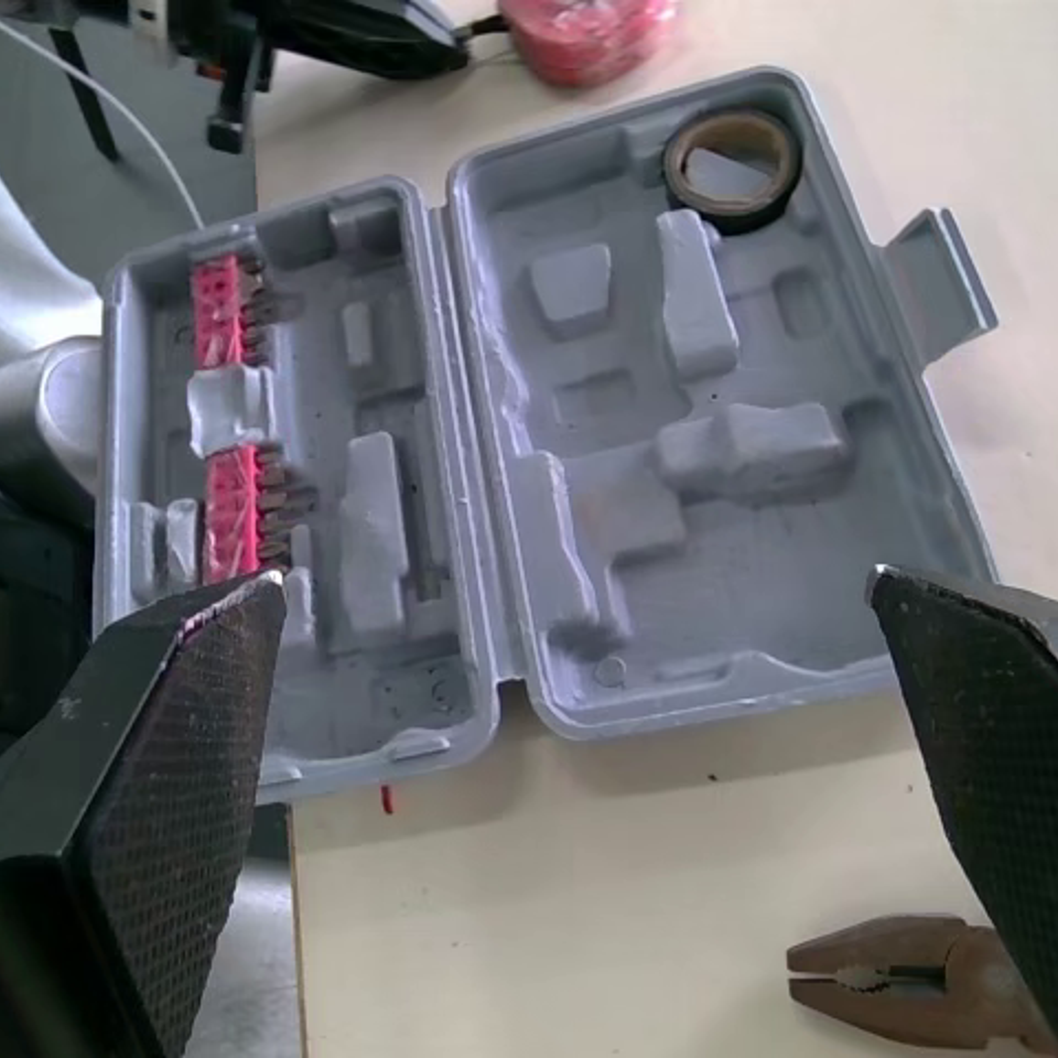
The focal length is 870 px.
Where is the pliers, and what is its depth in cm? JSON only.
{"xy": [911, 979], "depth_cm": 19.3}
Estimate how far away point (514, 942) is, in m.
0.221
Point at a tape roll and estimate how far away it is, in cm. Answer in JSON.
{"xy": [750, 137], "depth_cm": 27.9}
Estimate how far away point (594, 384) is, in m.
0.268
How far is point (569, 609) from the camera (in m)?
0.232
